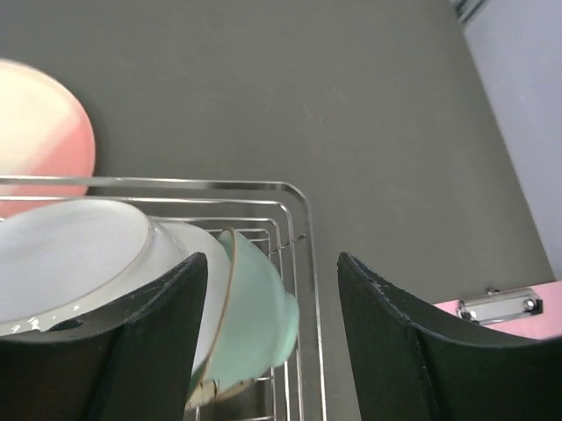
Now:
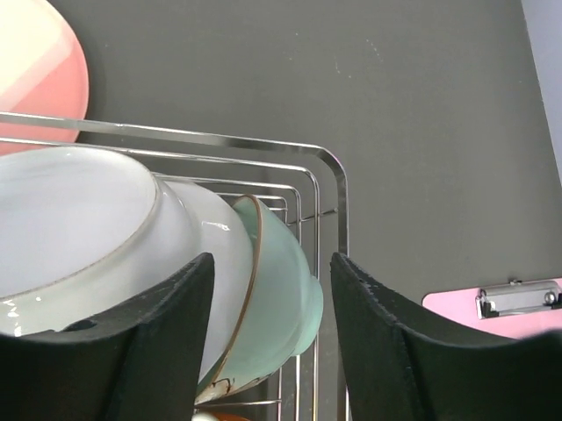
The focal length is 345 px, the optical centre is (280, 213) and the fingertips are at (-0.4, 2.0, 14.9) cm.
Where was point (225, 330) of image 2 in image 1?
[205, 337]
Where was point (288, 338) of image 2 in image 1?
[267, 345]
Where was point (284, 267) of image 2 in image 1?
[258, 285]
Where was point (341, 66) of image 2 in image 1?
[312, 112]
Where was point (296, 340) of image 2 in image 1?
[275, 348]
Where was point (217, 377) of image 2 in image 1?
[203, 377]
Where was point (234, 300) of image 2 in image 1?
[213, 313]
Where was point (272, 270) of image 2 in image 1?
[247, 288]
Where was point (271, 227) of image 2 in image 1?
[245, 252]
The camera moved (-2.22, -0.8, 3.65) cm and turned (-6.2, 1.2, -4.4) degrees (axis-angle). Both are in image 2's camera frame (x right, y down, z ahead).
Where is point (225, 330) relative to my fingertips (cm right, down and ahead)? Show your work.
In image 1: (205, 337)
Lens distortion: small
Without the rotation = (205, 337) rotated by (6.2, -1.2, 4.4) degrees = (192, 291)
Disparity in y = 291 − 330 = -39 px
Pixels from centre = 291 − 213 = 78 px
Depth = (focal length × move down − pixels from centre × move ahead) / disparity = (345 × (-0.8) − 78 × 3.65) / (-39) = (-276 − 284.7) / (-39) = -560.7 / (-39) = 14.4 cm
Right of the camera = (x − centre x) × depth / focal length = (225 − 280) × 14.4 / 345 = -2.3 cm
Down from the camera = (y − centre y) × depth / focal length = (330 − 213) × 14.4 / 345 = 4.9 cm
From the fingertips = (right, down, depth) − fingertips = (-2.3, 4.9, 14.4) − (-0.4, 2.0, 14.9) = (-1.9, 2.9, -0.5) cm
Between the fingers? maybe
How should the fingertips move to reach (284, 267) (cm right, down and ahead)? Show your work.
In image 1: (258, 285)
Lens distortion: small
Without the rotation = (258, 285) rotated by (6.2, -1.2, 4.4) degrees = (247, 245)
Disparity in x = 247 − 284 = -37 px
Pixels from centre = 247 − 280 = -33 px
Depth = (focal length × move right − pixels from centre × move ahead) / disparity = (345 × (-2.22) − (-33) × 3.65) / (-37) = (-765.9 − (-120.45)) / (-37) = -645.45 / (-37) = 17.4 cm
Right of the camera = (x − centre x) × depth / focal length = (284 − 280) × 17.4 / 345 = 0.2 cm
Down from the camera = (y − centre y) × depth / focal length = (267 − 213) × 17.4 / 345 = 2.7 cm
From the fingertips = (right, down, depth) − fingertips = (0.2, 2.7, 17.4) − (-0.4, 2.0, 14.9) = (0.6, 0.7, 2.5) cm
Between the fingers? no
